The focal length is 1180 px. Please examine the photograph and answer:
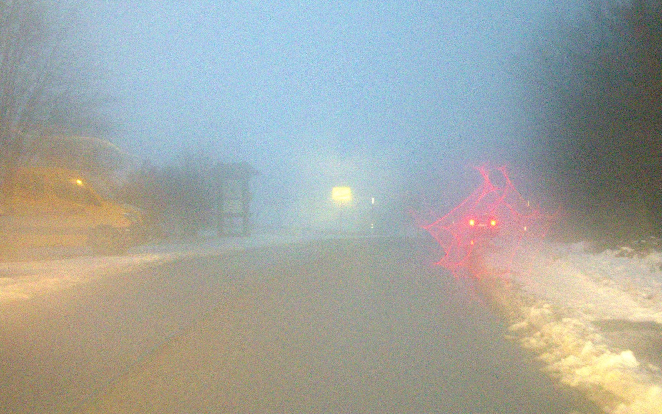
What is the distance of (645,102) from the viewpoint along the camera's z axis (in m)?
14.2

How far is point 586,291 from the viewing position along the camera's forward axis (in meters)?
17.2

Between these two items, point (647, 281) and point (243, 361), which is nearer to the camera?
point (243, 361)

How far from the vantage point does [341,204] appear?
63755 mm

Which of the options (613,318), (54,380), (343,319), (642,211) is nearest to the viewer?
(54,380)

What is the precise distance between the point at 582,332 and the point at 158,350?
4100mm

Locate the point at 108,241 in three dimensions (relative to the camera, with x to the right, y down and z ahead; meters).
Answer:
(-5.52, 0.96, 29.63)

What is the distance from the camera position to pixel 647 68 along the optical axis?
13977mm

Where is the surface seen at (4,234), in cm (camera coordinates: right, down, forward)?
(-545, 53, 1983)

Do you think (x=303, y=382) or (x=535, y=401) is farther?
(x=303, y=382)

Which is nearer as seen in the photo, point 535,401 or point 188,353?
point 535,401

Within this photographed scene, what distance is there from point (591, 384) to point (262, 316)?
19.7 feet

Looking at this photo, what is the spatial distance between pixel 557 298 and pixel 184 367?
713 centimetres

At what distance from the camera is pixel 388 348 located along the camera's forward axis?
11.6 m

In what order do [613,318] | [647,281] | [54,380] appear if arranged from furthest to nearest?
[647,281]
[613,318]
[54,380]

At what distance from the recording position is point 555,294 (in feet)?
54.2

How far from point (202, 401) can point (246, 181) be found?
121ft

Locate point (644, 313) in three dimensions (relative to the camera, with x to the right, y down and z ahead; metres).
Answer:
(3.68, 1.28, 13.76)

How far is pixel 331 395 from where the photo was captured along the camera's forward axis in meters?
8.76

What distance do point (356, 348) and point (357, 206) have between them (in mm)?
52106

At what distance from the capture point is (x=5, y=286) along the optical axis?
17563 millimetres

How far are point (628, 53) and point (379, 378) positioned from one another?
6445 millimetres

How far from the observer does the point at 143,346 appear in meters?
11.6
